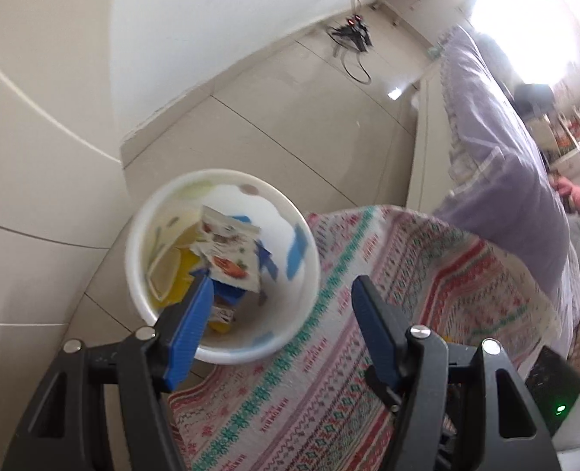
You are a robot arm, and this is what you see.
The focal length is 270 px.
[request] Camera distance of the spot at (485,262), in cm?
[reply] Estimated at 28.9 cm.
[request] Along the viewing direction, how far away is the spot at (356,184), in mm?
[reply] 763 mm, roughly.
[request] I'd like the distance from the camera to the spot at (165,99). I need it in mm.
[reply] Estimated at 450 mm.
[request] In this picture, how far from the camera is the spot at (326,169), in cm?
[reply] I'd say 72.4 cm.
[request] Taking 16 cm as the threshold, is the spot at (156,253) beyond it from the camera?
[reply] yes
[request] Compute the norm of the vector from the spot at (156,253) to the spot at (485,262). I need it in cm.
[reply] About 41.1 cm apart.
